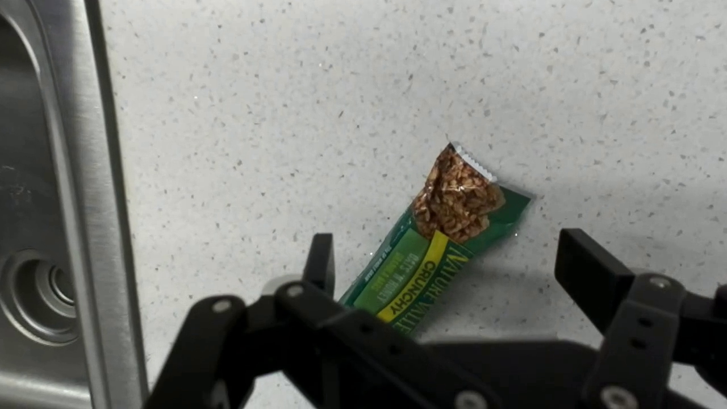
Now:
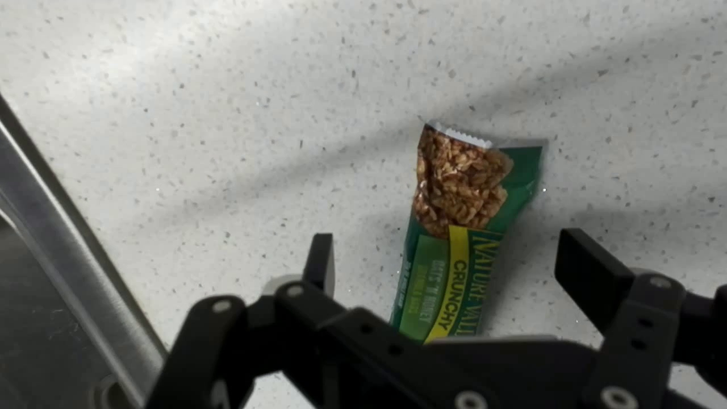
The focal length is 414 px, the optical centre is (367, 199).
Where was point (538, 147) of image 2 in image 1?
[527, 199]
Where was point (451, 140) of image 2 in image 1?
[464, 163]
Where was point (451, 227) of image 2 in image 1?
[436, 232]
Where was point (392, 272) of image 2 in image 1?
[366, 252]
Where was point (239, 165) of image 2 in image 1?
[280, 108]
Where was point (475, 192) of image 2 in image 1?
[465, 212]
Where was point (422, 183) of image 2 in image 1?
[430, 187]
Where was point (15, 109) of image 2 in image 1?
out of view
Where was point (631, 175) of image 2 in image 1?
hidden
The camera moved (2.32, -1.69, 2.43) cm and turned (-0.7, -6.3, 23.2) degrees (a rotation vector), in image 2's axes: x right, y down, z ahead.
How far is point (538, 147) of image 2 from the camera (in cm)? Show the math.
Match in image 1: (527, 199)
Lens distortion: small
Corrected for the turn = (527, 199) rotated by (0.7, 6.3, -23.2) degrees = (566, 118)
Parallax in y = 118 − 147 = -29 px
Pixels from centre = 118 − 199 = -81 px
Depth = (focal length × move down − pixels from centre × move ahead) ÷ parallax = (414 × (-1.69) − (-81) × 2.43) ÷ (-29) = (-699.66 − (-196.83)) ÷ (-29) = -502.83 ÷ (-29) = 17.3 cm
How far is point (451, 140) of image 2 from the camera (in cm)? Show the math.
Match in image 1: (464, 163)
Lens distortion: small
Corrected for the turn = (464, 163) rotated by (0.7, 6.3, -23.2) degrees = (488, 111)
Parallax in x = 488 − 451 = 37 px
Pixels from centre = 488 − 367 = 121 px
Depth = (focal length × move right − pixels from centre × move ahead) ÷ parallax = (414 × 2.32 − 121 × 2.43) ÷ 37 = (960.48 − 294.03) ÷ 37 = 666.45 ÷ 37 = 18.0 cm
